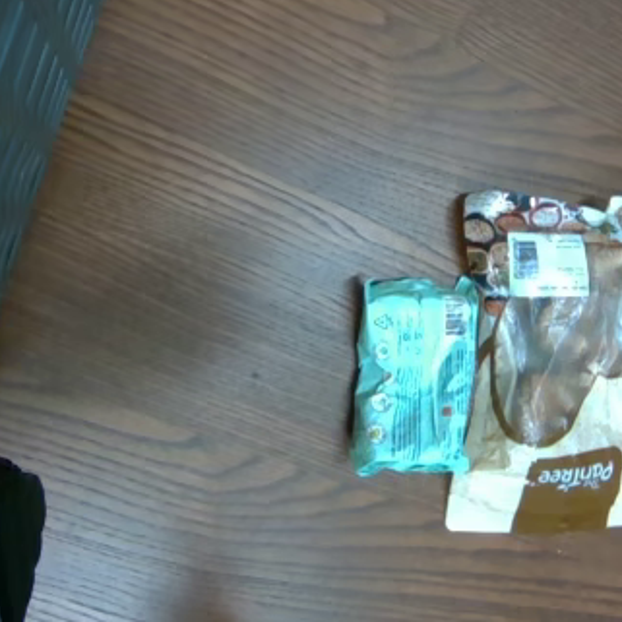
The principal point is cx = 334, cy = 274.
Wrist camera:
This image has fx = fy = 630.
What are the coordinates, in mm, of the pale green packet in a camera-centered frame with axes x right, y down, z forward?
(52, 24, 382)
